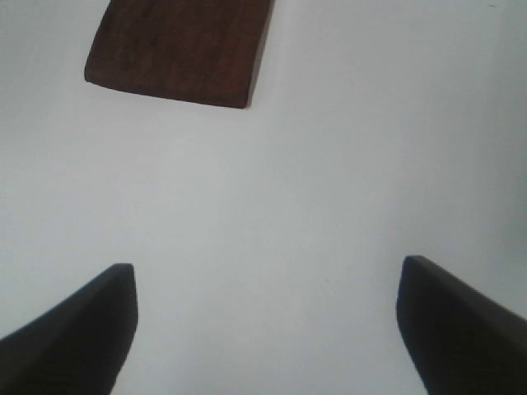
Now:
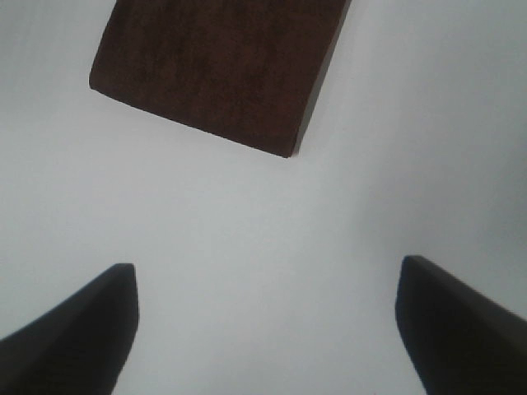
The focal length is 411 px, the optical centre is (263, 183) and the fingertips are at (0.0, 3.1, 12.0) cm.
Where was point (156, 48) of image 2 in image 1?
[136, 44]
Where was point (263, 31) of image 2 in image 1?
[216, 21]
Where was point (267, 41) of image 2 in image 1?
[220, 27]
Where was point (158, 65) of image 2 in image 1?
[139, 56]
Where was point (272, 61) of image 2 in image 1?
[224, 40]
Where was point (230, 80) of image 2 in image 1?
[194, 58]
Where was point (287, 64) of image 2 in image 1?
[236, 40]
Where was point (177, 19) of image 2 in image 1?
[152, 21]
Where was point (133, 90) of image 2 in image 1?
[120, 78]
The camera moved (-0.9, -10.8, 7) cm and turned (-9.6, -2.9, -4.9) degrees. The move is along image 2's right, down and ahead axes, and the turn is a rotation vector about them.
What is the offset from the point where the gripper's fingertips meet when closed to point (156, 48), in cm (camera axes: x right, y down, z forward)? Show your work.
In image 1: (136, 44)
Lens distortion: small
Corrected for the turn = (136, 44) rotated by (9.6, 2.9, 4.9) degrees = (166, -46)
Parallax in y = -46 − 48 = -94 px
Pixels from centre = -46 − 183 = -229 px
Depth = (focal length × move down − pixels from centre × move ahead) / parallax = (411 × (-10.8) − (-229) × 7) / (-94) = (-4438.8 − (-1603)) / (-94) = -2835.8 / (-94) = 30.2 cm
Right of the camera = (x − centre x) × depth / focal length = (156 − 263) × 30.2 / 411 = -7.9 cm
Down from the camera = (y − centre y) × depth / focal length = (48 − 183) × 30.2 / 411 = -9.9 cm
Offset = (right, down, depth) − fingertips = (-7.9, -9.9, 30.2) − (0.0, 3.1, 12.0) = (-7.9, -13.0, 18.2) cm
Between the fingers? no
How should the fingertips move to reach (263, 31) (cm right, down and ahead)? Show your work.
In image 1: (216, 21)
Lens distortion: small
Corrected for the turn = (216, 21) rotated by (9.6, 2.9, 4.9) degrees = (252, -67)
Parallax in y = -67 − 31 = -98 px
Pixels from centre = -67 − 183 = -250 px
Depth = (focal length × move down − pixels from centre × move ahead) / parallax = (411 × (-10.8) − (-250) × 7) / (-98) = (-4438.8 − (-1750)) / (-98) = -2688.8 / (-98) = 27.4 cm
Right of the camera = (x − centre x) × depth / focal length = (263 − 263) × 27.4 / 411 = 0.0 cm
Down from the camera = (y − centre y) × depth / focal length = (31 − 183) × 27.4 / 411 = -10.1 cm
Offset = (right, down, depth) − fingertips = (0.0, -10.1, 27.4) − (0.0, 3.1, 12.0) = (0.0, -13.2, 15.4) cm
Between the fingers? no
